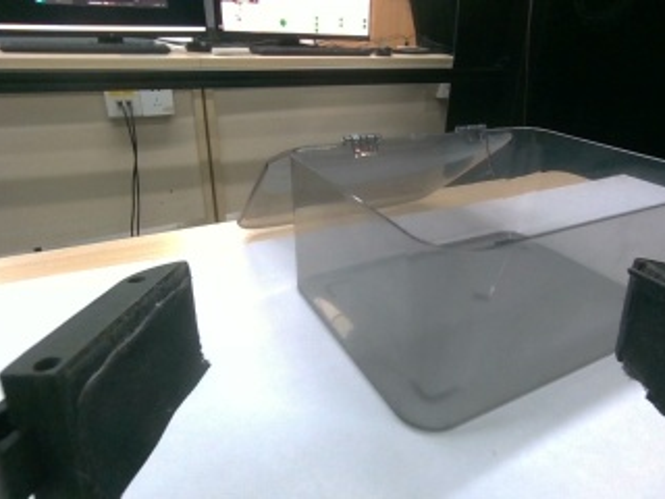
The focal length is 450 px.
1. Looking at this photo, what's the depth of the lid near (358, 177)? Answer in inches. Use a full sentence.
The range from the camera to the lid near (358, 177) is 13.0 inches.
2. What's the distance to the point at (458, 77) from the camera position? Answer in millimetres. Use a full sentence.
The distance between the lens and the point at (458, 77) is 1312 millimetres.
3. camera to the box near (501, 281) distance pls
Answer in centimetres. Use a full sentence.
The box near (501, 281) appears at a camera distance of 18.6 centimetres.
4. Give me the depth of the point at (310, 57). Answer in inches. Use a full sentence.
From where the picture was taken, the point at (310, 57) is about 58.2 inches away.
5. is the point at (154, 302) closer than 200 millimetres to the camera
Yes.
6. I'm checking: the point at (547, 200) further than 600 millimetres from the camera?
No.
